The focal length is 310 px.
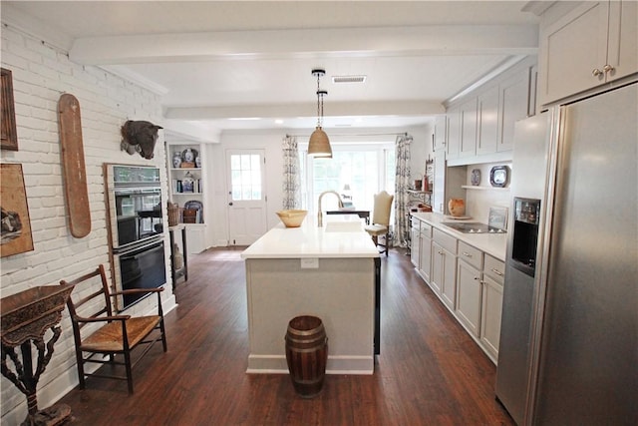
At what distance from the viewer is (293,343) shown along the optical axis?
205cm

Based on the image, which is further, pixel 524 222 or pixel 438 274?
pixel 438 274

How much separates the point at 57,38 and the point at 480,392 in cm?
371

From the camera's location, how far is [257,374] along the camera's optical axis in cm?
236

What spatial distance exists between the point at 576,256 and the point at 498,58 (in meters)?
1.97

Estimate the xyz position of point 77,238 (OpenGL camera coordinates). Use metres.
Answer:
(-1.76, -0.19, -2.29)

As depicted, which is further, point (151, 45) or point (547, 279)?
point (151, 45)

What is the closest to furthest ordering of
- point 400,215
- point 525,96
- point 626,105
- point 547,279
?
point 626,105, point 547,279, point 525,96, point 400,215

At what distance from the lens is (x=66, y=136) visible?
7.06ft

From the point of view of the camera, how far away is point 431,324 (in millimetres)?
3064

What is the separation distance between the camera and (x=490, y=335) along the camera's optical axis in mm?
2420

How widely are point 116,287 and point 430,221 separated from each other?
10.9 feet

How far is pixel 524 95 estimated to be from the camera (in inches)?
97.9

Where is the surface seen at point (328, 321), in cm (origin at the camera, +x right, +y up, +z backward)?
(7, -82, -237)

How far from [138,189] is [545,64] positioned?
3.26m

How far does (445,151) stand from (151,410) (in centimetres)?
415

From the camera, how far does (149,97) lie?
3.21 m

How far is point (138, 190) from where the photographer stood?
2908 mm

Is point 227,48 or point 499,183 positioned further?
point 499,183

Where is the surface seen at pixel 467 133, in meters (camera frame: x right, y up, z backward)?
(1.67, 0.90, -3.54)

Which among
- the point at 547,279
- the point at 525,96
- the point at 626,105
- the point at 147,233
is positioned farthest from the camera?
the point at 147,233

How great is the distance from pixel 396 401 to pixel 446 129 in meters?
3.41

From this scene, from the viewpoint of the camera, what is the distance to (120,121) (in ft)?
9.12
